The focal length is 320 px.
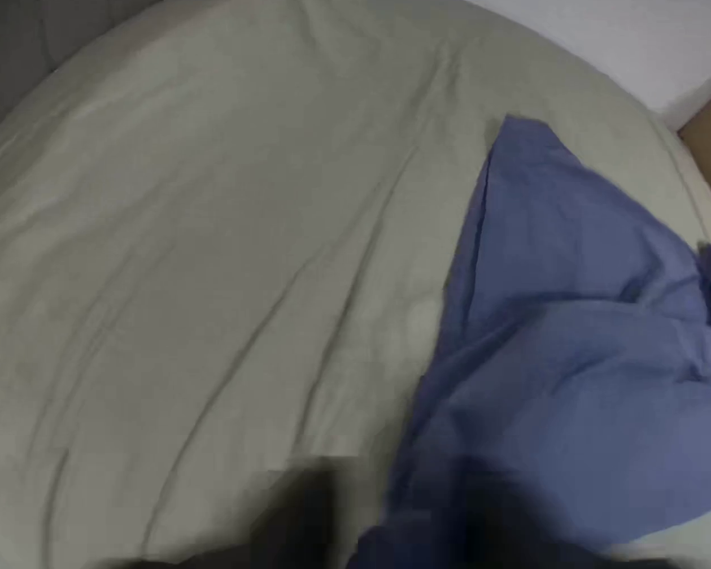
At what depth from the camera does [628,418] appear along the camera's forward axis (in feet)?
0.424

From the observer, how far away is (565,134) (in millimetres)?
271

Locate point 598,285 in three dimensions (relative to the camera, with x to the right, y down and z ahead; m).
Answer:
(0.160, -0.005, 0.173)

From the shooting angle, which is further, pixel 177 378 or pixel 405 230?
pixel 405 230

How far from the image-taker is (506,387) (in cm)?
13.1

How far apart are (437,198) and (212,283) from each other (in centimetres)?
13.0

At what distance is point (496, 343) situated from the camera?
0.467 feet

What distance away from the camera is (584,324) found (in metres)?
0.146

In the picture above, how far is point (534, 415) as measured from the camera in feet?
0.407

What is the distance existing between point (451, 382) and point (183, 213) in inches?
6.18

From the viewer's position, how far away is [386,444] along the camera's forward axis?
0.386 feet

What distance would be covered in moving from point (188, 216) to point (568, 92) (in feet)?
1.646

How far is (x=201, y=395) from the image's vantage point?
11.6 cm

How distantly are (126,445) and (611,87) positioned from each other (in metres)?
0.958

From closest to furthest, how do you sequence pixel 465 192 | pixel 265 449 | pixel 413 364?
1. pixel 265 449
2. pixel 413 364
3. pixel 465 192

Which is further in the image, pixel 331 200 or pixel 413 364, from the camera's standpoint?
pixel 331 200

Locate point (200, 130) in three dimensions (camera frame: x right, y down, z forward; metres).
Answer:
(-0.102, -0.102, 0.182)

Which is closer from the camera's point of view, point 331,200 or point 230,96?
point 331,200

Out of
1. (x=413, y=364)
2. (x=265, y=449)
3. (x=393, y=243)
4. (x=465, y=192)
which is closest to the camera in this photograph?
(x=265, y=449)

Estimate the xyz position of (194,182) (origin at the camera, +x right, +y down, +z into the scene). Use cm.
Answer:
(-9.0, -5.9, 16.3)

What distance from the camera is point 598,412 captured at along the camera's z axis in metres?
0.129

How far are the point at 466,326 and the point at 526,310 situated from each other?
0.038m

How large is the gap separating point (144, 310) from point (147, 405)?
42 millimetres
